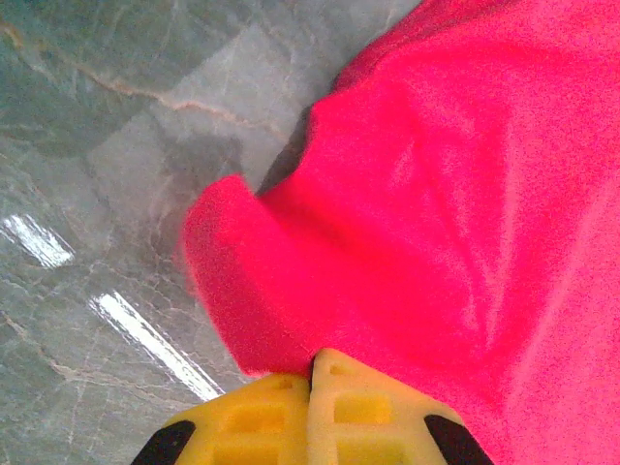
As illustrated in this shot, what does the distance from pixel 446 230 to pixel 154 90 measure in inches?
5.27

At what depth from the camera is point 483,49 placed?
160 mm

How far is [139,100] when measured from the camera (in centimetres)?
13.6

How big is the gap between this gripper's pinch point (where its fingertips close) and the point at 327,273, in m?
0.07

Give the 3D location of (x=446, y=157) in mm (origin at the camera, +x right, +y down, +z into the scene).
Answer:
(63, -34, 169)

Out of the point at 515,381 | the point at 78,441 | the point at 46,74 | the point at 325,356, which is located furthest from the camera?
the point at 515,381

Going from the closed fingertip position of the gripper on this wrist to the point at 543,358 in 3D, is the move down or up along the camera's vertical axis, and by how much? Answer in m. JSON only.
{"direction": "down", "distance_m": 0.029}

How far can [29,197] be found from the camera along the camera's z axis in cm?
13.3

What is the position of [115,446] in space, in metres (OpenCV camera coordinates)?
(-0.079, 0.088, 0.156)

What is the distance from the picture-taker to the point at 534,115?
174 millimetres

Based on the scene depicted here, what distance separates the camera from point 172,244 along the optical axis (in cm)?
14.8

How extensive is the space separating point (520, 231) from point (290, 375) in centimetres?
15.0

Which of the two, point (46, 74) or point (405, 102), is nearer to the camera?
point (46, 74)

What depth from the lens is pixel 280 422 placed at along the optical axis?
0.07 m

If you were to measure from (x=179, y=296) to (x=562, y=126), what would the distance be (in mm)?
190

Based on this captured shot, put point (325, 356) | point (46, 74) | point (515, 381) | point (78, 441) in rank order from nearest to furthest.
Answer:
point (325, 356)
point (46, 74)
point (78, 441)
point (515, 381)

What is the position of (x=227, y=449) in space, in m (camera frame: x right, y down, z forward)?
(-0.012, 0.034, 0.059)

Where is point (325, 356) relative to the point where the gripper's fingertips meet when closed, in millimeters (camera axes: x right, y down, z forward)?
(4, -6, -5)

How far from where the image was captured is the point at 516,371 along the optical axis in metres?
0.18

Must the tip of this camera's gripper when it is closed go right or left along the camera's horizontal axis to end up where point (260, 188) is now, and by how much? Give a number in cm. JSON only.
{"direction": "left", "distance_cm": 1.9}

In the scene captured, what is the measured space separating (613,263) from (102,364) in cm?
24.6

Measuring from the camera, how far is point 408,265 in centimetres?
17.0

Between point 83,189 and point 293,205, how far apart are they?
78 mm

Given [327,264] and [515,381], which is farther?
[515,381]

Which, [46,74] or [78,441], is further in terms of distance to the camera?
[78,441]

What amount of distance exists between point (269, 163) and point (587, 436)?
22.8 cm

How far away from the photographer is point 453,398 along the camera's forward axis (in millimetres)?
177
